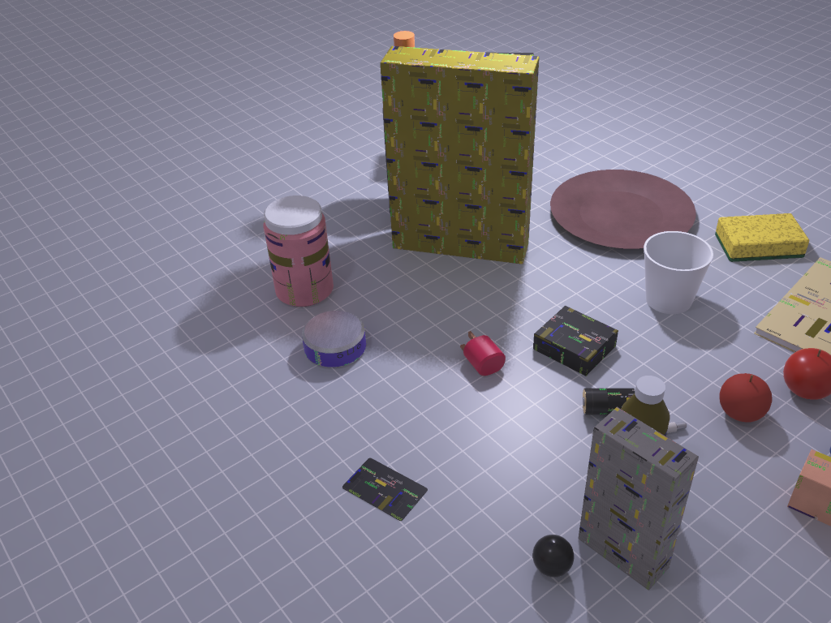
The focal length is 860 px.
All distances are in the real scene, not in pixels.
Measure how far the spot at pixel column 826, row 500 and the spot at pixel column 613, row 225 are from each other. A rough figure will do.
0.6 meters

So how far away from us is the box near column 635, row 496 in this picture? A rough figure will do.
0.8 meters

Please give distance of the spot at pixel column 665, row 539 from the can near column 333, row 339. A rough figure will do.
0.5 meters

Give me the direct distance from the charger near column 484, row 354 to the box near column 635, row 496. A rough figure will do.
0.3 meters

